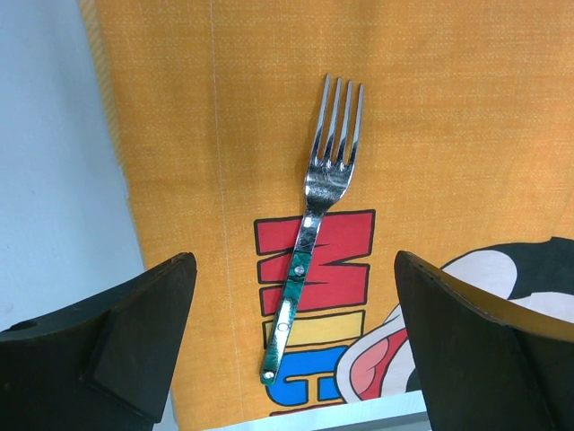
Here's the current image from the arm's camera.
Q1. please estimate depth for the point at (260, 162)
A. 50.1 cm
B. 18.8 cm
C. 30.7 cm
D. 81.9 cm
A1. B.

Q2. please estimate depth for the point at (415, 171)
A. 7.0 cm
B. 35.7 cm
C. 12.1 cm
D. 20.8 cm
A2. D.

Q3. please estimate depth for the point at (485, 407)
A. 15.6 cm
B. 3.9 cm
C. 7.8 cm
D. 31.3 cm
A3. C.

